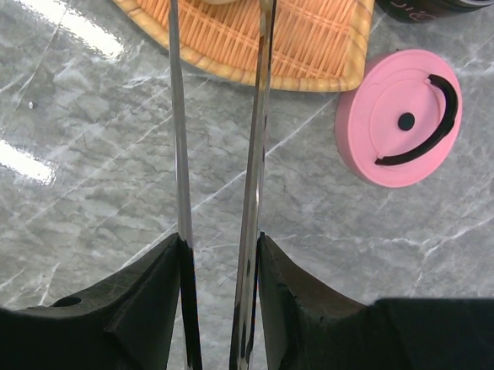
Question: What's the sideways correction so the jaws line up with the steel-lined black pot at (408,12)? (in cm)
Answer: Best guess: 14.6 centimeters to the right.

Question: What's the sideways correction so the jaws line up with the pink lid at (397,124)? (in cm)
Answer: Best guess: 15.5 centimeters to the right.

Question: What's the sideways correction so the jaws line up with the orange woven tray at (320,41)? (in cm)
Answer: Best guess: 7.4 centimeters to the right.

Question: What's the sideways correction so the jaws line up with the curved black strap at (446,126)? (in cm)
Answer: Best guess: 17.6 centimeters to the right.

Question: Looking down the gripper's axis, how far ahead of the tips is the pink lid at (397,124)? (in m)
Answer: Around 0.164 meters to go.

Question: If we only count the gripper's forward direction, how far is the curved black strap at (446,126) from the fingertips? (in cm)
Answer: 13.3 centimeters along the approach axis.

